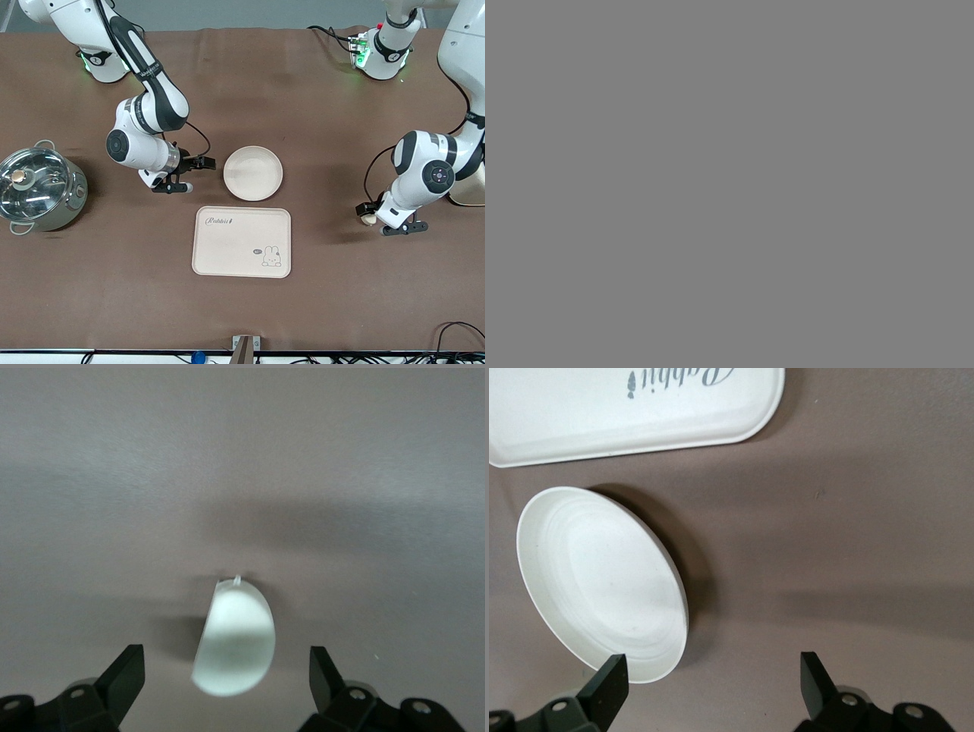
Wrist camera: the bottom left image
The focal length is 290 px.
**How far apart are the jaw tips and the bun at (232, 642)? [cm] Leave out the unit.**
1.2

